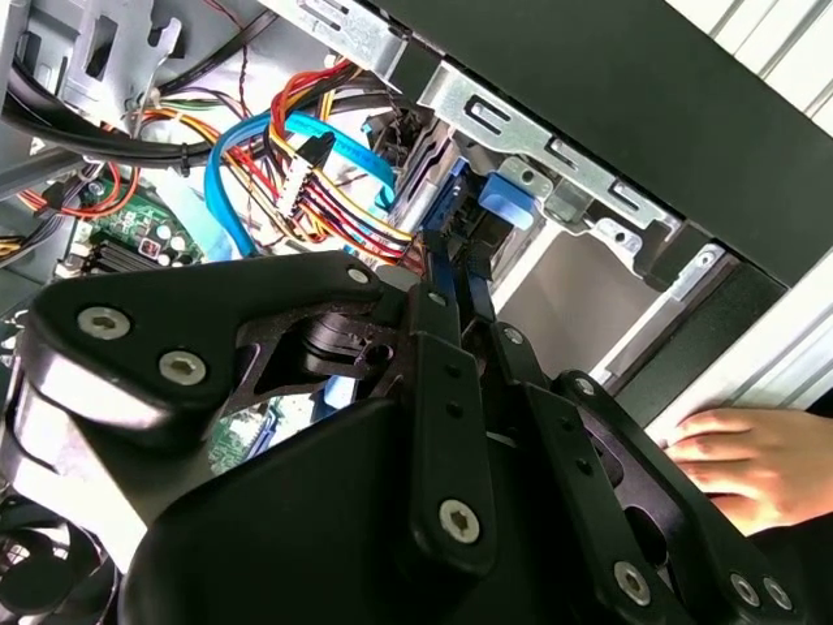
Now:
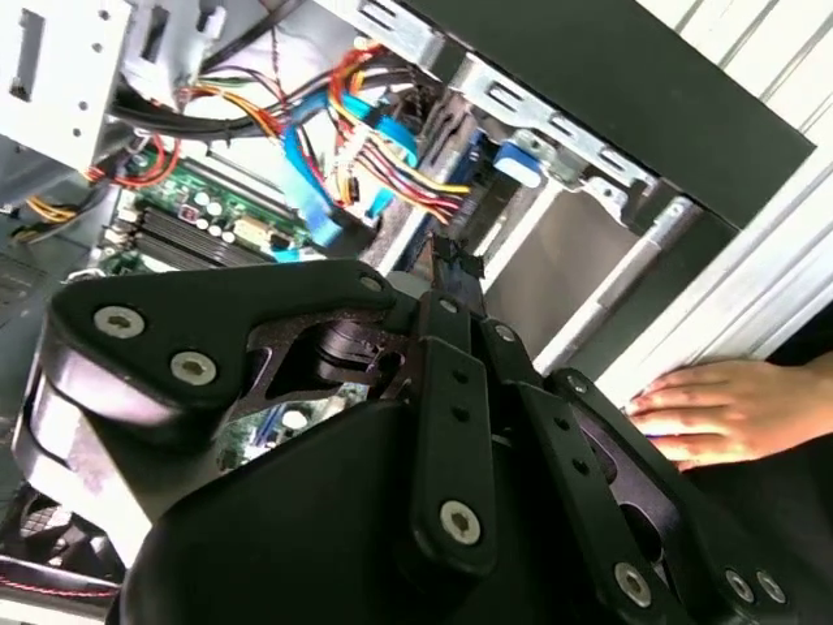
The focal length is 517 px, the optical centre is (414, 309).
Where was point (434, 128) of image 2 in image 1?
[416, 158]
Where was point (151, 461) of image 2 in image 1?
on the gripper
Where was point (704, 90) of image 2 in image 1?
[744, 110]
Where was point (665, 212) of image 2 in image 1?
[692, 263]
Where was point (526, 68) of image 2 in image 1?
[514, 79]
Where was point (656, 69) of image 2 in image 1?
[682, 83]
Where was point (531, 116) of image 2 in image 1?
[521, 140]
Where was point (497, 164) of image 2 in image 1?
[483, 201]
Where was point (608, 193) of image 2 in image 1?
[620, 237]
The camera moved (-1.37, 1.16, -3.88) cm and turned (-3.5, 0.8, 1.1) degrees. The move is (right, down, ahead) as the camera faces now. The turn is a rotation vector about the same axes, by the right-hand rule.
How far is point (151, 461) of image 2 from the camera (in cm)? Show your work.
Match in image 1: it moves with the camera, so can't triangulate
Estimated depth ≈ 6.7 cm
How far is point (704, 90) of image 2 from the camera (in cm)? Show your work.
Match in image 1: (744, 110)
Lens distortion: small
Corrected for the turn = (744, 110) rotated by (3.5, -0.8, -1.1) degrees = (738, 68)
Shift in x = 738 - 704 = 34 px
Pixels from centre = 738 - 414 = 324 px
Depth = (focal length · move right - pixels from centre · move ahead) / shift = (517 · (-1.37) - 324 · (-3.88)) / 34 = (-708.29 - (-1257.12)) / 34 = 548.83 / 34 = 16.1 cm
